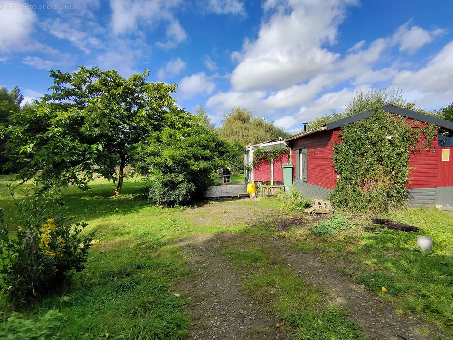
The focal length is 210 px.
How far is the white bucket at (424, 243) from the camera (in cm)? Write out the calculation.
Edges: (424, 235), (424, 251)
Actual span ≈ 30.3 cm
Span in pixels = 251 - 235 = 16 px
Depth = focal length * actual span / span in pixels = 210 * 30.3 / 16 = 397.7 cm
